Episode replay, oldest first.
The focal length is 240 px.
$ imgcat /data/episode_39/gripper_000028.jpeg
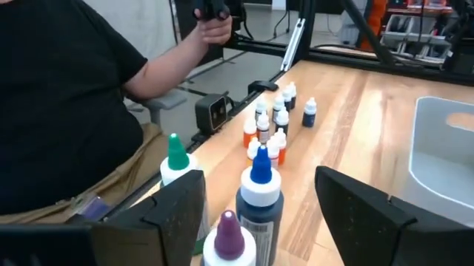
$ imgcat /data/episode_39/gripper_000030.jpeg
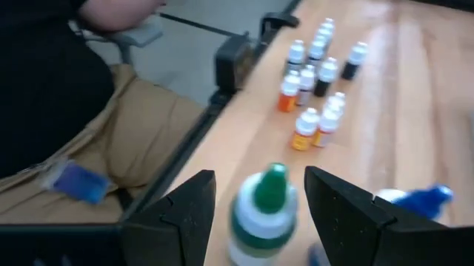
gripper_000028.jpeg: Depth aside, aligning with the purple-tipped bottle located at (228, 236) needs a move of two centimetres to the left and three centimetres down.
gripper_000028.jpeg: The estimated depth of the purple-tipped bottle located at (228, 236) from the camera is eleven centimetres.
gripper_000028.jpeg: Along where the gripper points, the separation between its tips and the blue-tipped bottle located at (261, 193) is four centimetres.
